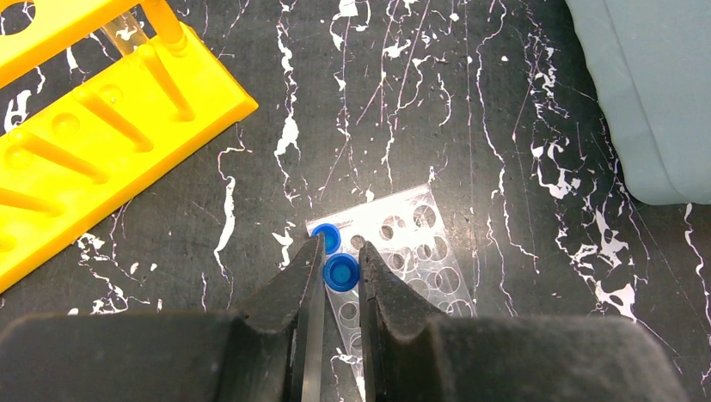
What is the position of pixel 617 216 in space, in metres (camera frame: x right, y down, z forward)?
(0.182, 0.011, 0.260)

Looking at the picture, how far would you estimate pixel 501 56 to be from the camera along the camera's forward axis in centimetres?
27.7

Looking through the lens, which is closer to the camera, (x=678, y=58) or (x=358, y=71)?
(x=678, y=58)

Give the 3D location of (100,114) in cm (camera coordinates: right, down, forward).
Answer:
(-12.4, -4.2, 17.6)

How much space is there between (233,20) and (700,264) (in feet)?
1.21

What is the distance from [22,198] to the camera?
18.6 cm

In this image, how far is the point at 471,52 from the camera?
0.28 metres

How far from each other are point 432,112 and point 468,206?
71 mm

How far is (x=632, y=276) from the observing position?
0.25m

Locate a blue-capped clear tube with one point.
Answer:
(340, 271)

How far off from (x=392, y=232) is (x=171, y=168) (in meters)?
0.15

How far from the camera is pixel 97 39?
0.827 feet

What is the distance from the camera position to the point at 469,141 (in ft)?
0.86

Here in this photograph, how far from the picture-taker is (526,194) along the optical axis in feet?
0.84

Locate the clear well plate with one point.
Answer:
(413,244)

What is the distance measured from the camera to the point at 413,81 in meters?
0.27

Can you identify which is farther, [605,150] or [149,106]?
[605,150]

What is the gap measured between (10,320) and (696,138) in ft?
1.32

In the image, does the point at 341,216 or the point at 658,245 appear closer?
the point at 341,216
